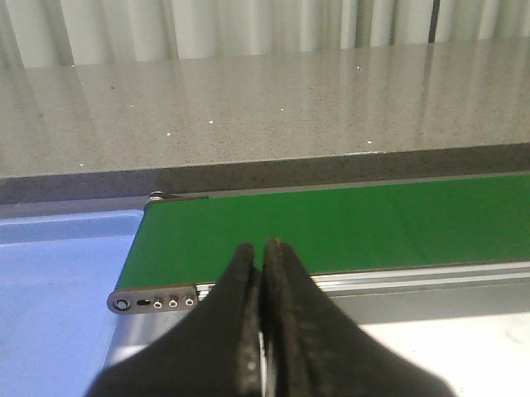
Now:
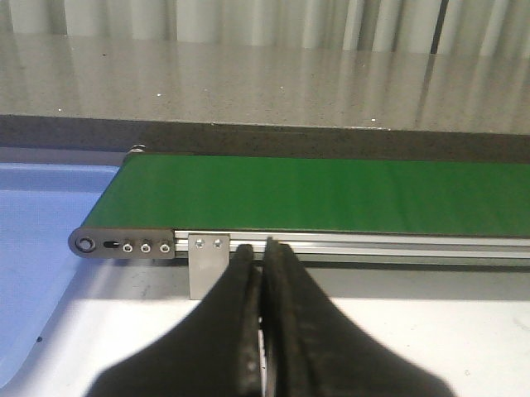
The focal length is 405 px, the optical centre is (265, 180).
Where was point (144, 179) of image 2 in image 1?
[165, 230]
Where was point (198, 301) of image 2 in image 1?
hidden
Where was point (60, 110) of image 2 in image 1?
[81, 165]
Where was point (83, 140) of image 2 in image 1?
[106, 190]
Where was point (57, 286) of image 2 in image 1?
[102, 342]
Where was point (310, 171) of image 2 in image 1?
[313, 205]
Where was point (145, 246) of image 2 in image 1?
[172, 302]
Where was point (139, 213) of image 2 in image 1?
[164, 270]
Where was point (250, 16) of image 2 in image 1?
[247, 27]
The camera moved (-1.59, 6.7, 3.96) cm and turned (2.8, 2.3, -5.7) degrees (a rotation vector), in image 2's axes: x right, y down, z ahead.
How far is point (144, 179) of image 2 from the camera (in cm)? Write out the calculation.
In image 1: (165, 230)
Lens distortion: small
Without the rotation = (165, 230) rotated by (-2.8, -2.3, 5.7) degrees = (141, 240)
Parallax in y = 240 - 179 = 61 px
Pixels from centre = 240 - 180 = 60 px
Depth = (focal length · move down - pixels from centre · move ahead) / parallax = (405 · 6.7 - 60 · 3.96) / 61 = (2713.5 - 237.6) / 61 = 2475.9 / 61 = 40.6 cm
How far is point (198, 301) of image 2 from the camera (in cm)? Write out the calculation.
In image 1: hidden, so can't triangulate
Depth ≈ 34.9 cm
